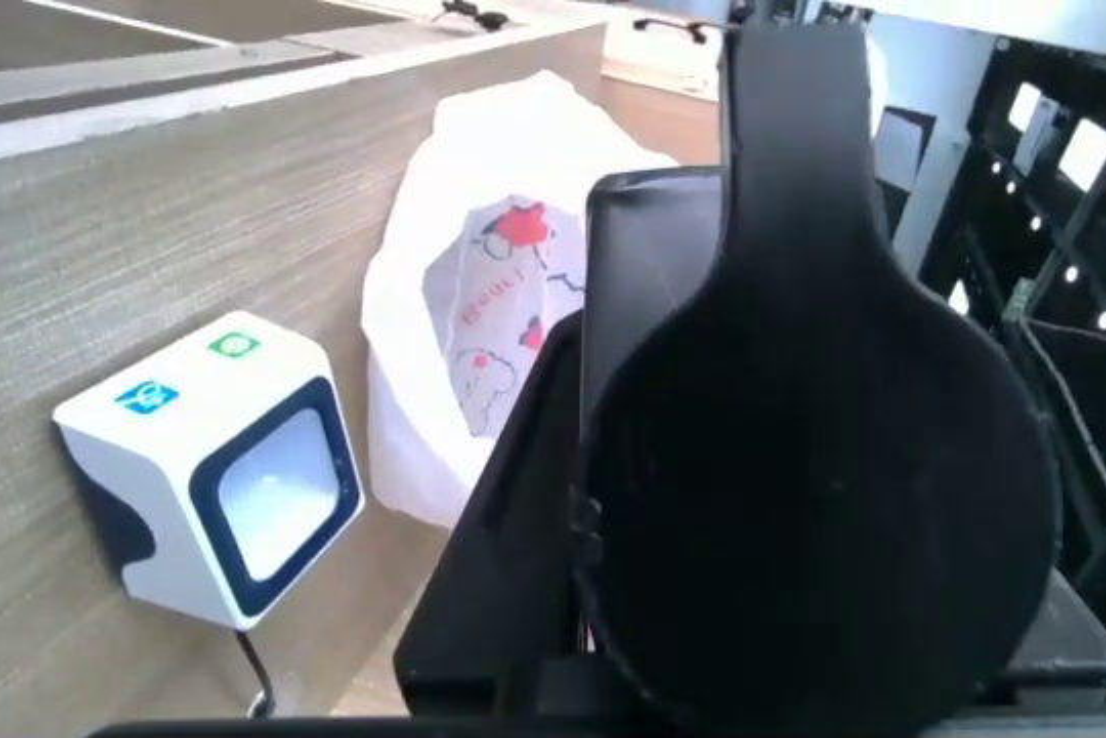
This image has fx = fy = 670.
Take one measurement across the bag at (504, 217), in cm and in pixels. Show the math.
Physical size: about 28.0 cm
Edges: (369, 439), (579, 97)
Size in pixels = sqrt((579 - 369)^2 + (439 - 97)^2) = 401 px
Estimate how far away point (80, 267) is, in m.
0.255
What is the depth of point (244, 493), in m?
0.293
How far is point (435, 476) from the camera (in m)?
0.476
